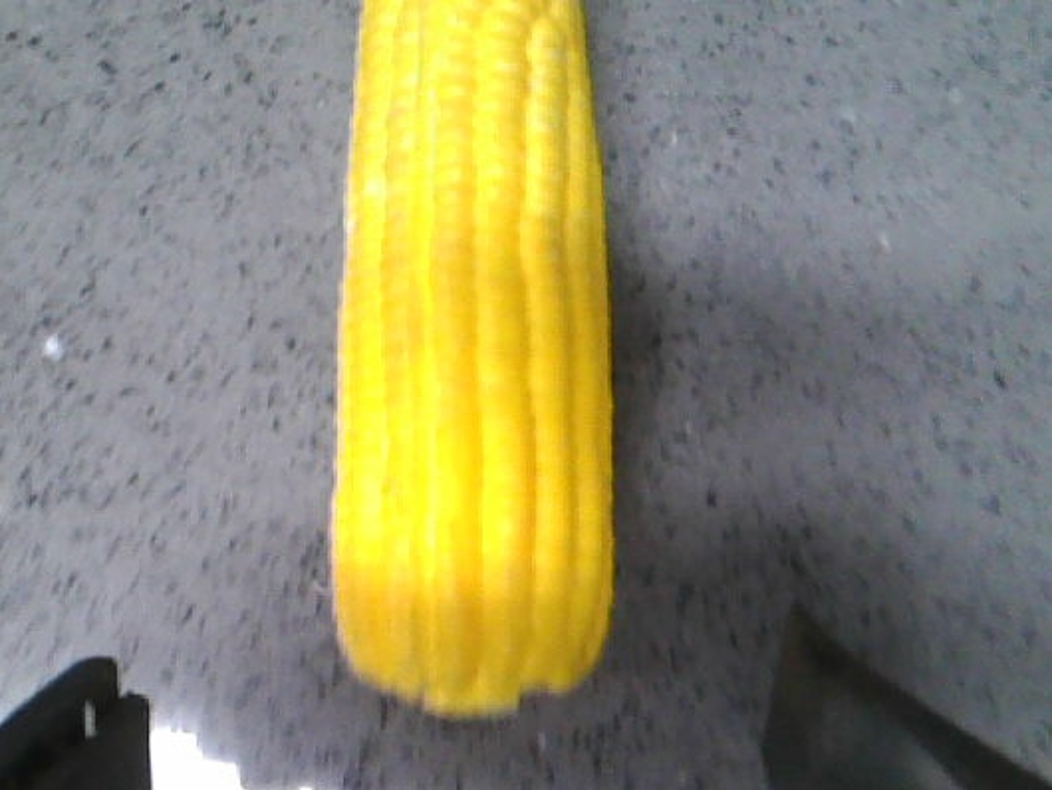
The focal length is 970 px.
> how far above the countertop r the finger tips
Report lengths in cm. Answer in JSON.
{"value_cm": 8.4}
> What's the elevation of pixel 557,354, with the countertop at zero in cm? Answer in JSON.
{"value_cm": 4.4}
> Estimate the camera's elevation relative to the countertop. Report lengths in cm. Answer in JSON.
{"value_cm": 20.4}
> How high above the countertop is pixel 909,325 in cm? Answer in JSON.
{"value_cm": 0.0}
